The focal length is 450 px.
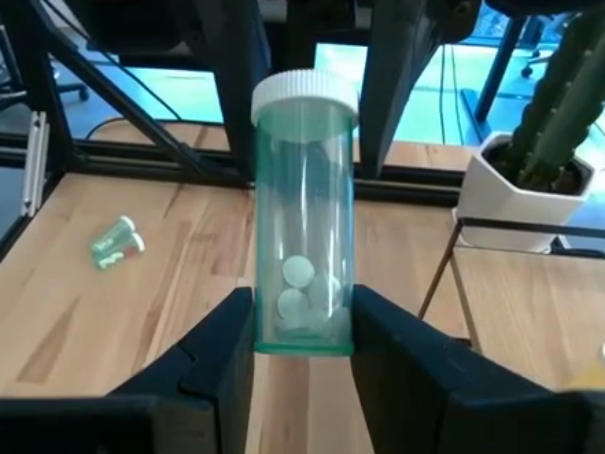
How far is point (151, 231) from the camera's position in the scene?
1.983ft

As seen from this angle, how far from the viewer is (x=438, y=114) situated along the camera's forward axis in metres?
2.64

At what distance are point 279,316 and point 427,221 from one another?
606 millimetres

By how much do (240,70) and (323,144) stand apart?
3.7 cm

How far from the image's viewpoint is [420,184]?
2.370 feet

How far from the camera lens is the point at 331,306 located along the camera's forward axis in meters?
0.10

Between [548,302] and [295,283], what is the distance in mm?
353

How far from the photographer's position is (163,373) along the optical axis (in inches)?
2.46

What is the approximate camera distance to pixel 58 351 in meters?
0.46

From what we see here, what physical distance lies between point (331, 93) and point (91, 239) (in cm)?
55.8

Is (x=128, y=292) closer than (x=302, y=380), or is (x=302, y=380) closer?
(x=302, y=380)

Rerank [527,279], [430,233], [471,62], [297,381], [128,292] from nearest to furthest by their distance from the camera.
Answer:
[527,279] → [297,381] → [128,292] → [430,233] → [471,62]

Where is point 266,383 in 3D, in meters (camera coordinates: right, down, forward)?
(-0.038, 0.162, 0.459)

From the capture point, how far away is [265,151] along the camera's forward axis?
0.369 ft

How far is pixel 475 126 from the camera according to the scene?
8.395 ft

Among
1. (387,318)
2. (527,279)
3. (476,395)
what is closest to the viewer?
(476,395)

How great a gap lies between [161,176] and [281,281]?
630 millimetres

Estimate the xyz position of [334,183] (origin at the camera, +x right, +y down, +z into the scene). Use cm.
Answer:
(0.7, -1.1, 10.7)

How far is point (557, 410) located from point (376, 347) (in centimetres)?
4.3

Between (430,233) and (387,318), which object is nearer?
(387,318)

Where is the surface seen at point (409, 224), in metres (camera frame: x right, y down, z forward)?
(0.154, -0.004, 0.665)

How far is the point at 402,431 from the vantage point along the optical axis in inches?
2.93
